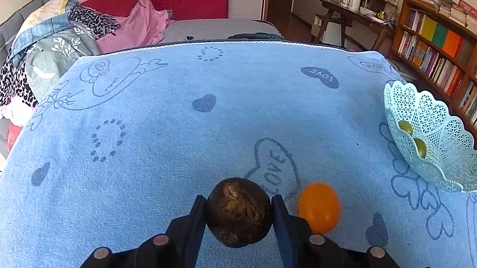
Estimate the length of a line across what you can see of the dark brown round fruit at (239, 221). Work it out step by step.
True span ≈ 4.1 cm
Edge pixels: (239, 177), (239, 247)
Apparent span = 247 - 177 = 70 px
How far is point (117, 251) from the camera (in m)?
0.133
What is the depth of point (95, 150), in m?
0.196
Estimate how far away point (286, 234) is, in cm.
8.6
